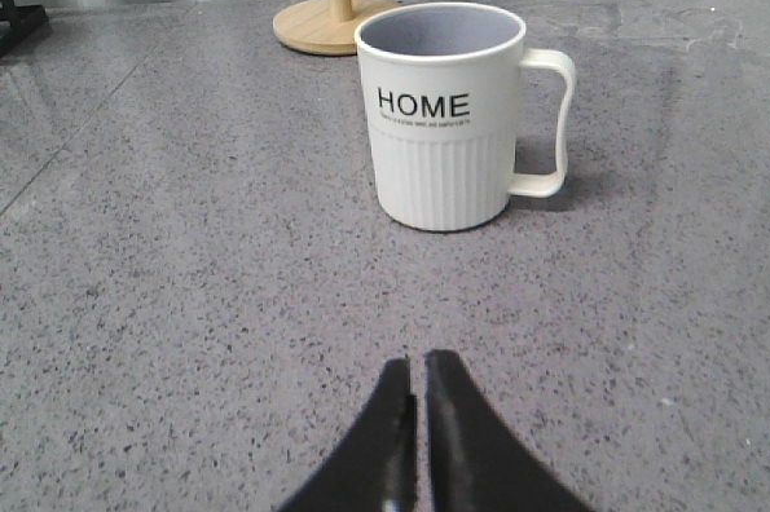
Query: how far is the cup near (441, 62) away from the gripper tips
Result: It's 0.196 m.
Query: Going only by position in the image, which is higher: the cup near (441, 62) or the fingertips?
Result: The cup near (441, 62) is higher in the image.
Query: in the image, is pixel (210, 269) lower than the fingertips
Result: No.
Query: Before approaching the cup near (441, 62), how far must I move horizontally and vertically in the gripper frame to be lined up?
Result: Go 0.009 m to the right and 0.041 m up.
